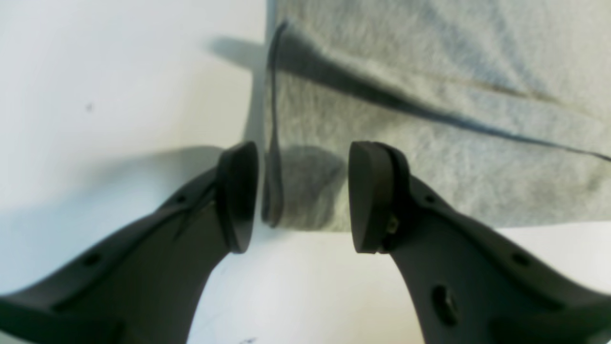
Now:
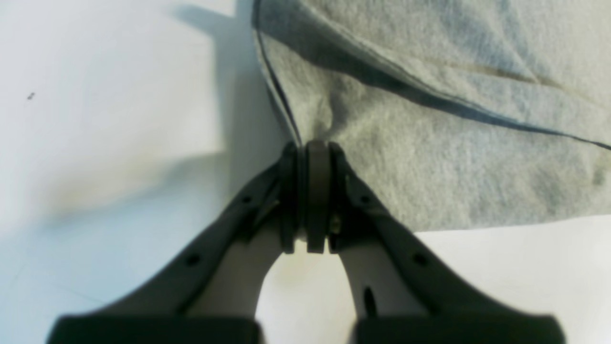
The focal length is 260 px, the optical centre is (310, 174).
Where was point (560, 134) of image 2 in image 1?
[553, 146]
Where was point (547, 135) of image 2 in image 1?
[542, 145]
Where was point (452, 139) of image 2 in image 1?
[451, 147]
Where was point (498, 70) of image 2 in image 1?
[494, 86]
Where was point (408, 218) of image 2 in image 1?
hidden
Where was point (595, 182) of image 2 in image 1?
[590, 190]
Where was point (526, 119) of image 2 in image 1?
[519, 131]
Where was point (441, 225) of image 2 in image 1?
hidden
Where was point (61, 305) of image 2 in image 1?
hidden
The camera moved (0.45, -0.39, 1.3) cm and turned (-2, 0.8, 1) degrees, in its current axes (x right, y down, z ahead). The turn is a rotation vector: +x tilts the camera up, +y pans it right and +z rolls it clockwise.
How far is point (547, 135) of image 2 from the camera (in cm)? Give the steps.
Match in image 1: (542, 145)
Lens distortion: small
With the camera's turn undone = (542, 145) rotated by (2, -0.8, -1) degrees = (536, 132)
Parallax in x = 536 - 547 = -11 px
Pixels from centre = 536 - 310 = 226 px
Depth = (focal length * move right - pixels from centre * move ahead) / parallax = (260 * 0.45 - 226 * 1.3) / (-11) = (117 - 293.8) / (-11) = -176.8 / (-11) = 16.1 cm
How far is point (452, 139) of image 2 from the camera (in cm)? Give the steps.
Match in image 1: (451, 147)
Lens distortion: small
With the camera's turn undone = (451, 147) rotated by (2, -0.8, -1) degrees = (446, 136)
Parallax in x = 446 - 452 = -6 px, too small to triangulate
Estimated depth ~ 14.1 cm
